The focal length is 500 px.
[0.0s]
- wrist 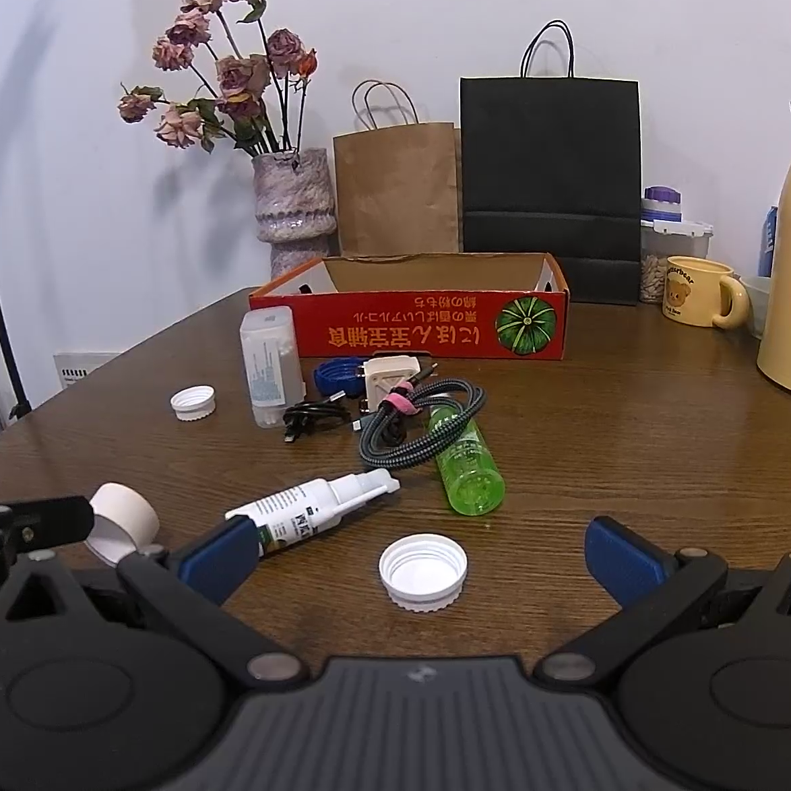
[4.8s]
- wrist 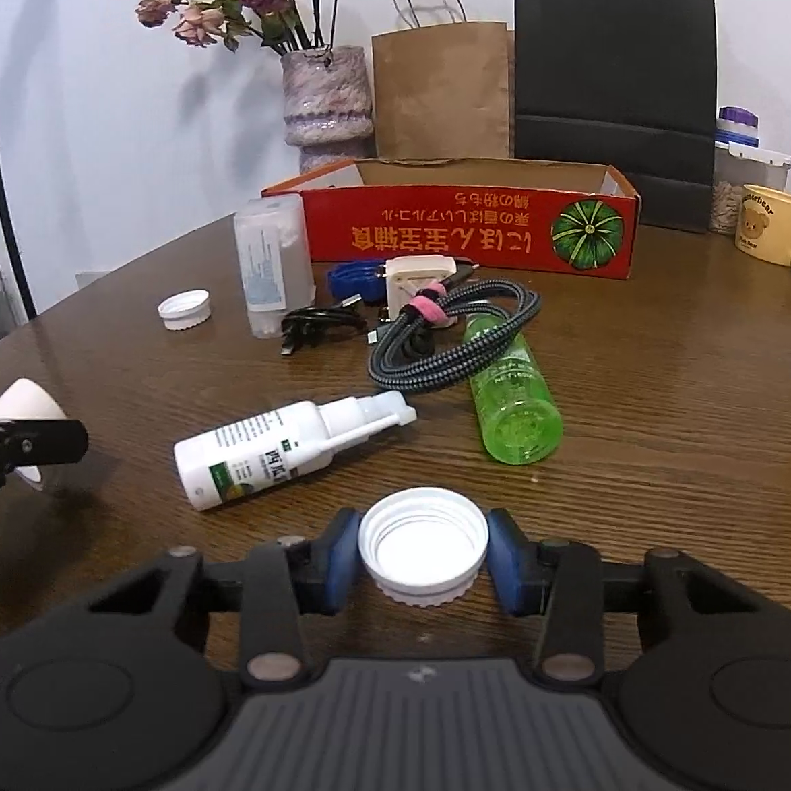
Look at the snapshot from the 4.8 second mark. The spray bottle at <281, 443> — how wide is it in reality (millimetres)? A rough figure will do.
about 29 mm

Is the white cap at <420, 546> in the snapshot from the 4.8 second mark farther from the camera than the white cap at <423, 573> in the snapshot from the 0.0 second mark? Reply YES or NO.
NO

